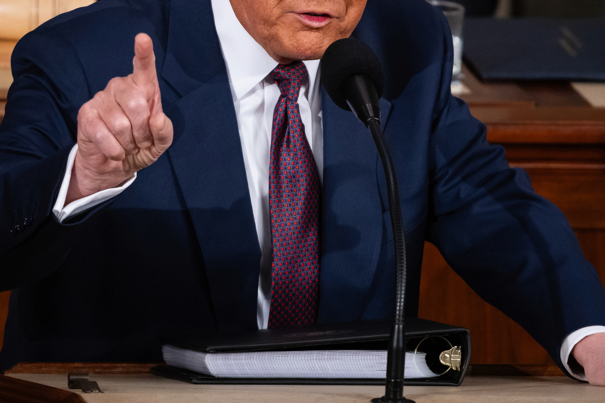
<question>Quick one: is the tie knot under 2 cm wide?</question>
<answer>no</answer>
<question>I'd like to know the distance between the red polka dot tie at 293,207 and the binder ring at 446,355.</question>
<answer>34.9 cm</answer>
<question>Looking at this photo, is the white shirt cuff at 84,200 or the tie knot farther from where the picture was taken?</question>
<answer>the tie knot</answer>
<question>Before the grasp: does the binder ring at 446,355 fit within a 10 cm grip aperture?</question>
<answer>yes</answer>
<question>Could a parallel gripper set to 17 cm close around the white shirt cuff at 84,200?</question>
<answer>yes</answer>
